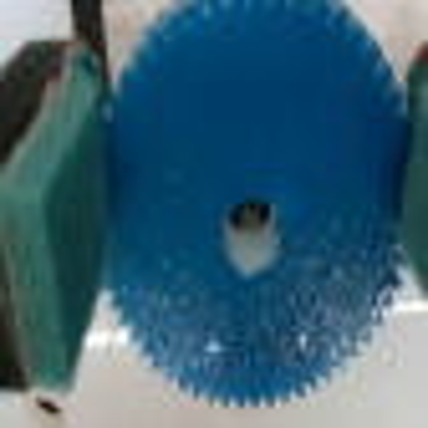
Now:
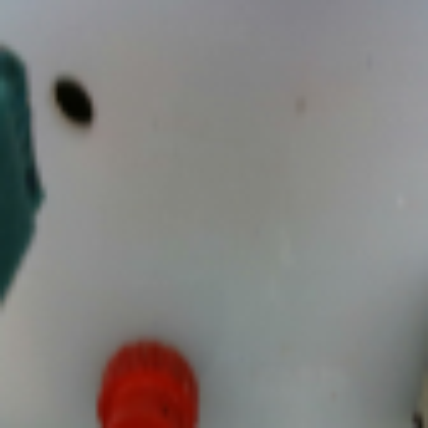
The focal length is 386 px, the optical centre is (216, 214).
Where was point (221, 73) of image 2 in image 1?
out of view
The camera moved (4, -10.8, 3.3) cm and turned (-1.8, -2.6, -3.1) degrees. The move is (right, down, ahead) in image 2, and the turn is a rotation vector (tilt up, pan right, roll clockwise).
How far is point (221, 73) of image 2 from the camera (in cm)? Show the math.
In image 1: out of view, so can't triangulate
Depth by eye ≈ 22.9 cm
